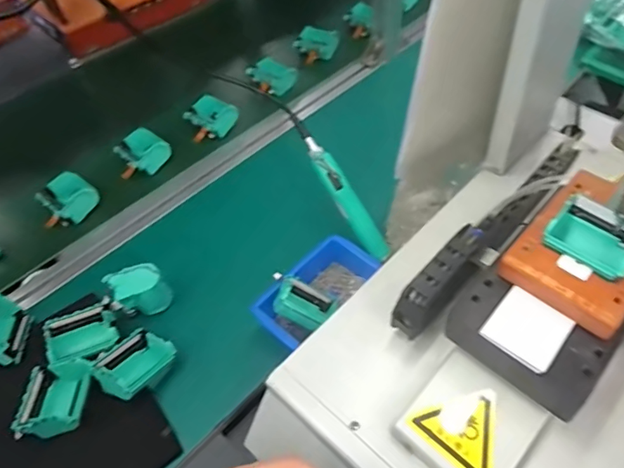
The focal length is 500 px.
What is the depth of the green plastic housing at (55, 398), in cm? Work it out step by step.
Edges: (14, 438), (88, 372)
True size: about 10.4 cm
Size in pixels = sqrt((88 - 14)^2 + (438 - 372)^2) = 99 px
Depth = focal length * true size / size in pixels = 500 * 10.4 / 99 = 52.5 cm
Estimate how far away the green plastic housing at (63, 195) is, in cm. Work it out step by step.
Edges: (47, 227), (94, 186)
True size: about 9.1 cm
Size in pixels = sqrt((94 - 47)^2 + (227 - 186)^2) = 62 px
Depth = focal length * true size / size in pixels = 500 * 9.1 / 62 = 73.4 cm
